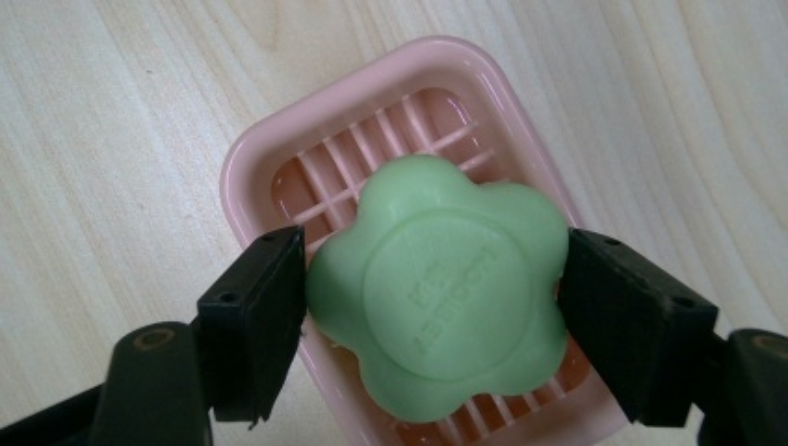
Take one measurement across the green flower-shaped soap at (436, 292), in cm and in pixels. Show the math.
True size ≈ 5.0 cm
Endpoints: (434, 421), (439, 159)
Size in pixels = √((439 - 434)² + (421 - 159)²) = 262 px
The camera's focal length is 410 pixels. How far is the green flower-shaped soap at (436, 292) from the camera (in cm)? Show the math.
Depth = focal length · true size / size in pixels = 410 · 5.0 / 262 = 7.8 cm
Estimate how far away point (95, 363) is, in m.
0.145
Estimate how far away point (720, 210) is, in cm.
14.3
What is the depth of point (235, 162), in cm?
11.0
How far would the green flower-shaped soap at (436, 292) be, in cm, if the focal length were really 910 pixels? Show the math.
Depth = focal length · true size / size in pixels = 910 · 5.0 / 262 = 17.4 cm
